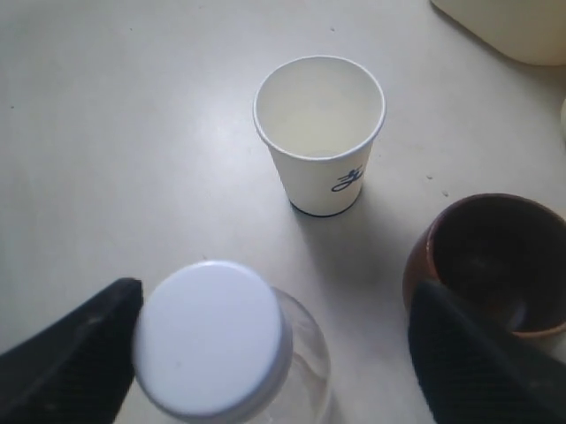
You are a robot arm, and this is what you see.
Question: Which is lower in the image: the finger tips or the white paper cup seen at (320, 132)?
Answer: In the image, the finger tips appear lower than the white paper cup seen at (320, 132).

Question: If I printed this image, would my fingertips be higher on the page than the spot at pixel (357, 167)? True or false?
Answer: False.

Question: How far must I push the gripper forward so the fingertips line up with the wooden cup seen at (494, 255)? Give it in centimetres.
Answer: That'd be 10.5cm.

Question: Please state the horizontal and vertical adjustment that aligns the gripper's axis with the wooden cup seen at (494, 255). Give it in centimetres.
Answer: Move 11.6cm right and 4.1cm down.

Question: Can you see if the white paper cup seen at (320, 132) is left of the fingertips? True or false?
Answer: false

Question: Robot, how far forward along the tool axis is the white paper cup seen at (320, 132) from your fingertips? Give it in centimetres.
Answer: I'd say 20.4cm.

